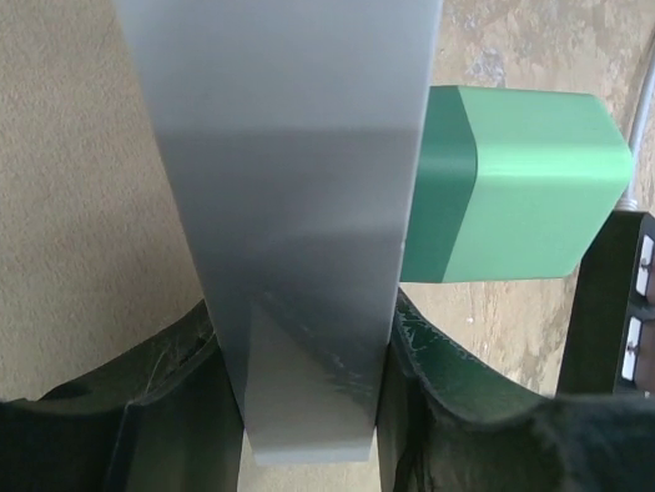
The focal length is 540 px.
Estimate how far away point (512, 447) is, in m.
0.040
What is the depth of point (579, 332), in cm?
31.4
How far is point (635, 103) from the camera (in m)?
0.382
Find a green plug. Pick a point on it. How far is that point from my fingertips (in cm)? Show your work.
Where the fingertips would meet: at (312, 288), depth ≈ 14.8 cm
Green plug: at (525, 166), depth ≈ 9.9 cm
Ahead = object depth − fingertip depth = 9.9 − 14.8 = -4.9 cm
Right of the fingertips ≈ 4.2 cm
Down from the fingertips ≈ -3.1 cm
Straight-line distance = √(ahead² + right² + down²) = √((-4.9)² + 4.2² + (-3.1)²) = 7.2 cm
